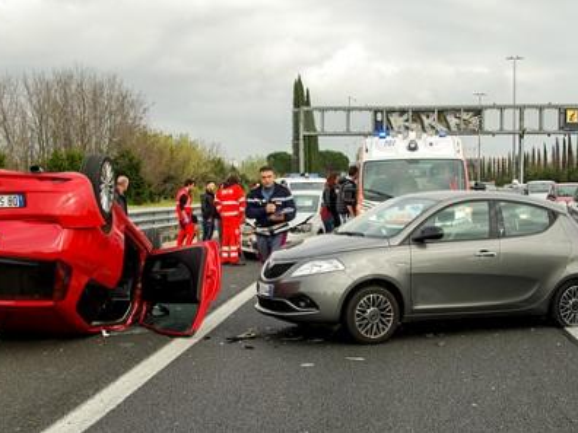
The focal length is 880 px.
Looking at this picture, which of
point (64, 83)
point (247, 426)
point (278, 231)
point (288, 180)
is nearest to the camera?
point (247, 426)

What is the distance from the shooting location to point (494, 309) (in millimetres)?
8469

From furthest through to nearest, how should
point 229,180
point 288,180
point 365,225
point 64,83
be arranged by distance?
point 64,83
point 288,180
point 229,180
point 365,225

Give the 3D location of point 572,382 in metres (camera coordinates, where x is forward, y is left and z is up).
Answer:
(6.36, -2.07, -1.22)

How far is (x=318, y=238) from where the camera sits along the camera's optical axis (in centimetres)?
875

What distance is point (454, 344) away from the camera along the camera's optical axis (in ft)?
26.2

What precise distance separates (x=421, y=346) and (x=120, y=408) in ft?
10.6

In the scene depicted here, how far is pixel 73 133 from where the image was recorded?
44.7m

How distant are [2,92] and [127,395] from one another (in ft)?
133

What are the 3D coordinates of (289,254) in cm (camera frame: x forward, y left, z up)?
(827, -1, -36)

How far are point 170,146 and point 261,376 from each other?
46.7 meters

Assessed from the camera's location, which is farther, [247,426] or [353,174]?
[353,174]

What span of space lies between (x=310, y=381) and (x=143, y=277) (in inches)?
119

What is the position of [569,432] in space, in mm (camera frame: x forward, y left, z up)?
(5049, -1629, -1253)

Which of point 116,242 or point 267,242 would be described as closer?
point 116,242

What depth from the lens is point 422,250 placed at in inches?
322

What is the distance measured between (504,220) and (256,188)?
191 inches

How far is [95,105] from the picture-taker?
45.1 metres

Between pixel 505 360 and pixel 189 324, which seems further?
pixel 189 324

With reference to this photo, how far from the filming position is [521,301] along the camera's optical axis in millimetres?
8565

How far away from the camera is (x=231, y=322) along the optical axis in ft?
30.7

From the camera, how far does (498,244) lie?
334 inches

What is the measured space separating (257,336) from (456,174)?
7.83m
